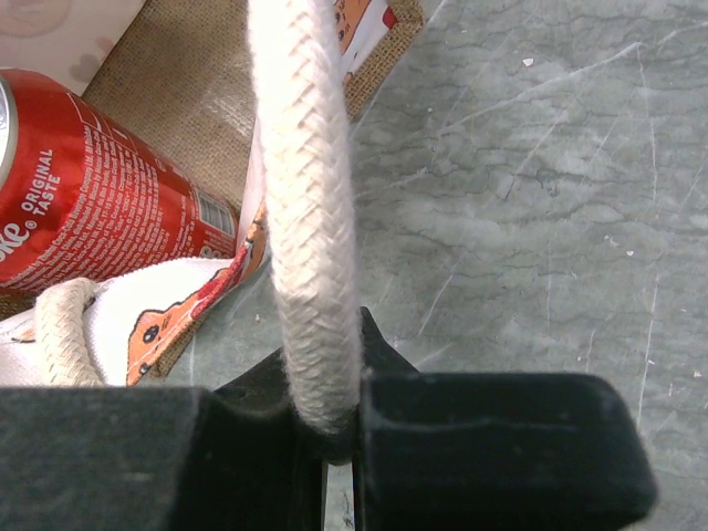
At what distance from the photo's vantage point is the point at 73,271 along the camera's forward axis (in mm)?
123

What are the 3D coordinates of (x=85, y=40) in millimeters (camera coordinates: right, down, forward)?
(-136, -109, 212)

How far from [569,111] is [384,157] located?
8.4cm

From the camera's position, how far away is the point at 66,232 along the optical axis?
0.378ft

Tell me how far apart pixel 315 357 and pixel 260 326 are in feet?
0.53

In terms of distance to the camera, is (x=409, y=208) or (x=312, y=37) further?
(x=409, y=208)

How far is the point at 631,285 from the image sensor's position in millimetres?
184

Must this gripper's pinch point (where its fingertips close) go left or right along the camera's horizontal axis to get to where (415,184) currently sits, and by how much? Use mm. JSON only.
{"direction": "right", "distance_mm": 28}

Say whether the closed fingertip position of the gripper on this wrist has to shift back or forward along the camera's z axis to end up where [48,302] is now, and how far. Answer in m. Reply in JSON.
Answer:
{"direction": "back", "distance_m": 0.051}

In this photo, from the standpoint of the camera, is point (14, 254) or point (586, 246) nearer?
point (14, 254)

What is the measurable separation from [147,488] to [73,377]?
7.7 cm

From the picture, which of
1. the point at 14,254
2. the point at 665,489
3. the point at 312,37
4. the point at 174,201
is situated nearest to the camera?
the point at 312,37

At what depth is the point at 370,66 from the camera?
7.99 inches

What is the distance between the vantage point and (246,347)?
21.3 centimetres

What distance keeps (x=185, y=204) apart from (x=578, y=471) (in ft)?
0.52

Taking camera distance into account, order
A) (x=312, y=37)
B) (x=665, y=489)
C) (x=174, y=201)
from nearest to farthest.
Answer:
(x=312, y=37), (x=174, y=201), (x=665, y=489)

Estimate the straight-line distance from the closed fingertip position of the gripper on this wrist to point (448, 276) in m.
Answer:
0.06

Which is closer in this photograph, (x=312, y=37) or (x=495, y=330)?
(x=312, y=37)

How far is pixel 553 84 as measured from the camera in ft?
0.63

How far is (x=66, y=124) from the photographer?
11.4cm

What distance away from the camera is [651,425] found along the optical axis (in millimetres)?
181

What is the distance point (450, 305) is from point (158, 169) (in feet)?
0.43

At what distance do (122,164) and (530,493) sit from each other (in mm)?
138

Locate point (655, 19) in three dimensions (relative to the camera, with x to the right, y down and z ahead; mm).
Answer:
(126, -105, 185)

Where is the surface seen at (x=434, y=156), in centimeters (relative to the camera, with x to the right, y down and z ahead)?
(3.3, -4.9, 19.9)

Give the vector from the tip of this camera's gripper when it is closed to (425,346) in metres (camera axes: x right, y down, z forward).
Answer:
(0.032, 0.021, 0.048)

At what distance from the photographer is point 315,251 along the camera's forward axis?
51 millimetres
